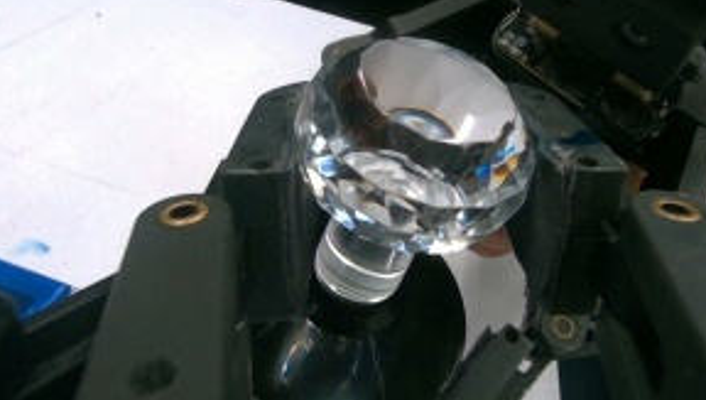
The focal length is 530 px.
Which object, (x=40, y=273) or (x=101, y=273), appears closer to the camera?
(x=40, y=273)

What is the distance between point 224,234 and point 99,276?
0.176 metres

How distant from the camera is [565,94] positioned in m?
0.134

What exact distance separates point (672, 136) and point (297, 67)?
29.7cm

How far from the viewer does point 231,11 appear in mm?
435

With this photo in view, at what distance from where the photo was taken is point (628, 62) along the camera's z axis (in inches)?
4.74

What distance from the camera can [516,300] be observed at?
0.864 ft

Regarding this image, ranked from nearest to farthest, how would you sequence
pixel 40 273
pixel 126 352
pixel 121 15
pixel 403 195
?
pixel 126 352, pixel 403 195, pixel 40 273, pixel 121 15

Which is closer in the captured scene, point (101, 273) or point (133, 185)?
point (101, 273)

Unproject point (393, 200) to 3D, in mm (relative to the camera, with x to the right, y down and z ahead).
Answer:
(6, 0, 79)

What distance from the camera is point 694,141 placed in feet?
0.419

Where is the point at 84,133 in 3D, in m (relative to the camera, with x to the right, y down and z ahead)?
(-0.142, -0.035, 0.285)

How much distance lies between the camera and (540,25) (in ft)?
0.464

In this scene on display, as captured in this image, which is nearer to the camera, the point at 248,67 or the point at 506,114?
the point at 506,114

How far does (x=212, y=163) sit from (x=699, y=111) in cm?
23.0

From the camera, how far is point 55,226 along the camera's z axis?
0.237 m

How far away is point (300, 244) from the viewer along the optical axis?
88 millimetres

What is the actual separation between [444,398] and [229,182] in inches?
2.48

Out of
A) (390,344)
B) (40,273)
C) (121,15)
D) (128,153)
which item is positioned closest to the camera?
(390,344)

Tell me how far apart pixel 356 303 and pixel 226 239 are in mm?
45

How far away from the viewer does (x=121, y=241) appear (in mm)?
238

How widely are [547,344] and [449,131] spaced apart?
0.058 m

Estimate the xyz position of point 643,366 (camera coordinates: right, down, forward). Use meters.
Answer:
(0.037, 0.021, 0.068)
